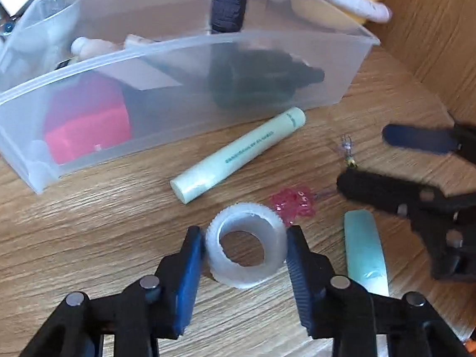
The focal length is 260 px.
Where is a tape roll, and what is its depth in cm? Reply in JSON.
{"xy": [253, 218], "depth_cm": 12.2}
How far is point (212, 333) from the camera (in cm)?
10.5
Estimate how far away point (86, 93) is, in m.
0.10
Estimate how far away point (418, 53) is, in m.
0.29
